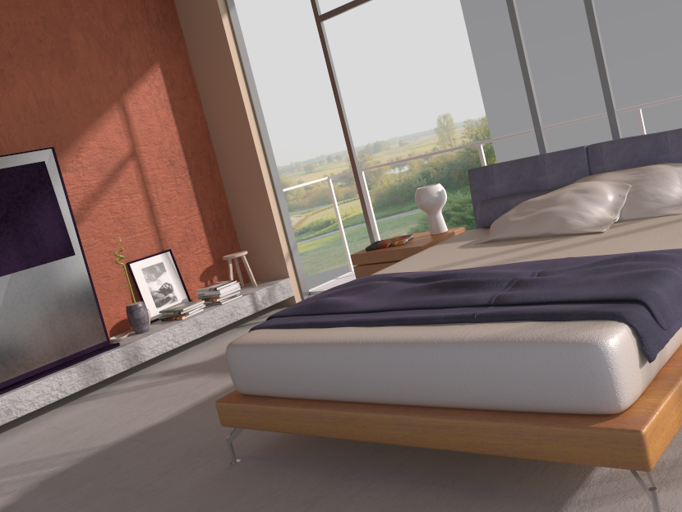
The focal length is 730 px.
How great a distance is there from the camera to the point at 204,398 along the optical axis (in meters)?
4.59

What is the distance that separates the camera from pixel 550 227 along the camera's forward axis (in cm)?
389

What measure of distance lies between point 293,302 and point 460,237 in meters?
2.60

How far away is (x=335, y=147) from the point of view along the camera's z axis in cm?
2378

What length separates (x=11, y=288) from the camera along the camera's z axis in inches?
199

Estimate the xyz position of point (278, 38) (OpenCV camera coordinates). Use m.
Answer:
(-2.02, -6.98, 23.14)

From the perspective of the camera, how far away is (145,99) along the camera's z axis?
652 cm

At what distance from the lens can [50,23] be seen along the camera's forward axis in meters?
5.91

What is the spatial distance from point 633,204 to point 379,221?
67.1 ft

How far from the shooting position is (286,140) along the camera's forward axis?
23495mm

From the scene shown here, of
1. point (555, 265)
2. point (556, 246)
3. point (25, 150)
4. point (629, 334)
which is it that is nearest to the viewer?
point (629, 334)

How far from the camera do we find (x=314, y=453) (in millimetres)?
3313

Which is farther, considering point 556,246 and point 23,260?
point 23,260

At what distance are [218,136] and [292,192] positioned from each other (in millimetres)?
16751

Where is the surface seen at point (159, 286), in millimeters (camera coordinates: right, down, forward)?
(-1591, 266, 6394)

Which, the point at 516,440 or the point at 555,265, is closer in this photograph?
the point at 516,440

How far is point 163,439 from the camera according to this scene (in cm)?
402

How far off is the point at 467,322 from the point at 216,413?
2.08 meters

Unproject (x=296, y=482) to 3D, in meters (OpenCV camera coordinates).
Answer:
(-0.19, 0.94, 3.06)

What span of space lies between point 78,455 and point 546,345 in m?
2.92

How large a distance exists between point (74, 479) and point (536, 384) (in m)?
2.55

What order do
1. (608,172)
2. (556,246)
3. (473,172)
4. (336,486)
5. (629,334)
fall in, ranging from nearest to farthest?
(629,334), (336,486), (556,246), (608,172), (473,172)

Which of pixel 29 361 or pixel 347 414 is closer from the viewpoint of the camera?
pixel 347 414
